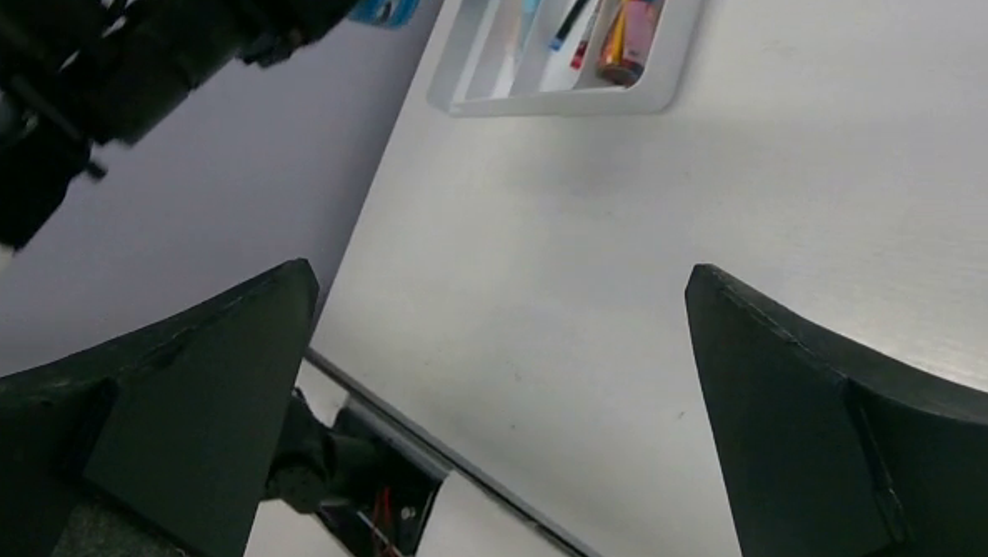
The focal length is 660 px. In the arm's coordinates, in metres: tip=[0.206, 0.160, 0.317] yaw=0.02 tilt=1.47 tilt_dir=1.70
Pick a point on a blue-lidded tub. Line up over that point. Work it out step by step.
Blue-lidded tub: at (387, 7)
Where the gripper would land: (937, 451)
Gap right in the image: about -0.215 m
Gap up in the image: about 0.308 m
Image right, in the arm's axes = (cos(yaw), sin(yaw)) = (cos(0.02), sin(0.02)) = (1.000, 0.020)
Image up, in the arm's axes = (-sin(yaw), cos(yaw)) = (-0.020, 1.000)
Move = gap right * image right + gap up * image up = -0.215 * (1.000, 0.020) + 0.308 * (-0.020, 1.000) = (-0.221, 0.304) m
Goal = tip + move = (0.206, 0.160) + (-0.221, 0.304) = (-0.015, 0.464) m
Distance to move = sqrt((-0.221)^2 + 0.304^2) = 0.376 m
Lined up already (within 0.02 m)? 0.376 >= 0.02, so no
